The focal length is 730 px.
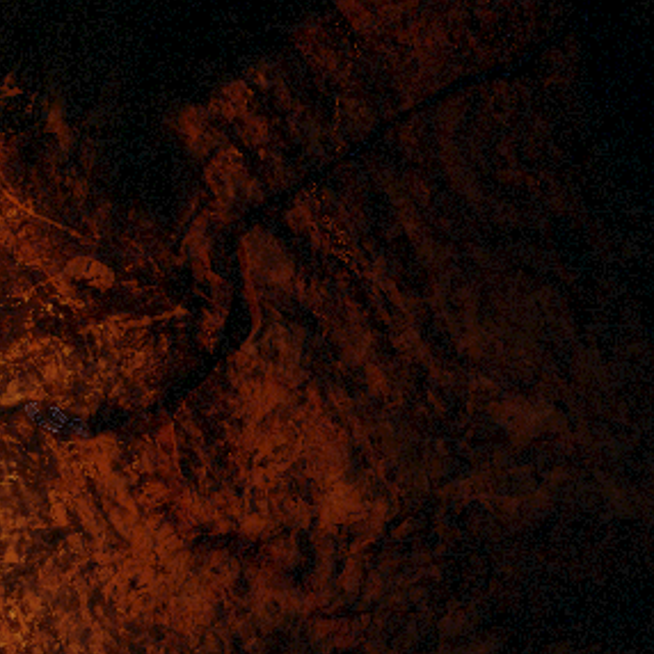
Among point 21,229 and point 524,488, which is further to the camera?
point 524,488

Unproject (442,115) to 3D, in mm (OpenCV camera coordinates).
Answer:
(486, -898, 3080)

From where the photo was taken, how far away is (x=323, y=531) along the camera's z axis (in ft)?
10.2

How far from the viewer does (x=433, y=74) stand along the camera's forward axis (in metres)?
2.98

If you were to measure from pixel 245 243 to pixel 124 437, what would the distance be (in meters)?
0.95

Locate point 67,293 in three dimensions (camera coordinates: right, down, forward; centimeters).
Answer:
(-105, -14, 294)

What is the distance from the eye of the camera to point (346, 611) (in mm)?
3136

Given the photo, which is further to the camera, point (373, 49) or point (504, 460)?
point (504, 460)

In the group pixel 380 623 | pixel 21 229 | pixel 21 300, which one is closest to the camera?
pixel 21 229

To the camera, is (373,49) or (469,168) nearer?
(373,49)

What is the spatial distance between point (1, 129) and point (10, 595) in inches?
72.3

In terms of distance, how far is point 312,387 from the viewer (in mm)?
3073

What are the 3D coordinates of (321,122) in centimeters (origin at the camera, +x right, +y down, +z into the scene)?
(-3, -88, 311)

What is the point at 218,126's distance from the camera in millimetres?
3053

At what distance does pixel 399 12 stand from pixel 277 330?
135 cm

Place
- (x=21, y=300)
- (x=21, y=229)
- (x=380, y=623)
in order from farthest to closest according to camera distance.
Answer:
(x=380, y=623)
(x=21, y=300)
(x=21, y=229)

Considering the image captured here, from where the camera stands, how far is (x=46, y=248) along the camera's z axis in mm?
2827

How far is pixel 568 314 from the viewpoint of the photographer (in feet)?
10.2

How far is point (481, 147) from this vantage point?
10.2ft

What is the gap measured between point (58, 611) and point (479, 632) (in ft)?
5.82

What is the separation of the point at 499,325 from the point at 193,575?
1667 mm

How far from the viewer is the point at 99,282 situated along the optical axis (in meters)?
2.93

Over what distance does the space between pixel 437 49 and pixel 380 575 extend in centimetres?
218
